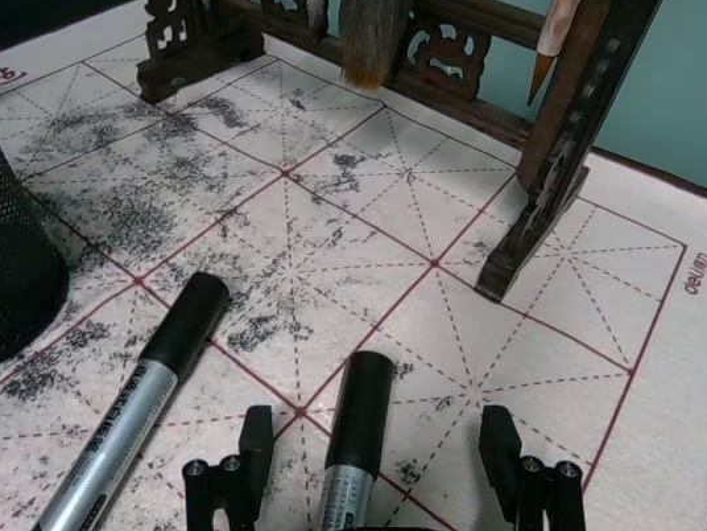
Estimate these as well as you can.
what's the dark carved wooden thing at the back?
It's a stand or rack with brushes hanging from it.
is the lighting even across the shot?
No, the top left corner is quite dark and there are soft shadows on the mat.
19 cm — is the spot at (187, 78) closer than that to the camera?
Nope
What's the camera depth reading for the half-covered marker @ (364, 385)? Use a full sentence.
Seen from the camera, the half-covered marker @ (364, 385) lies at a depth of 19.6 cm.
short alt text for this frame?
Gripper over markers on a calligraphy grid mat
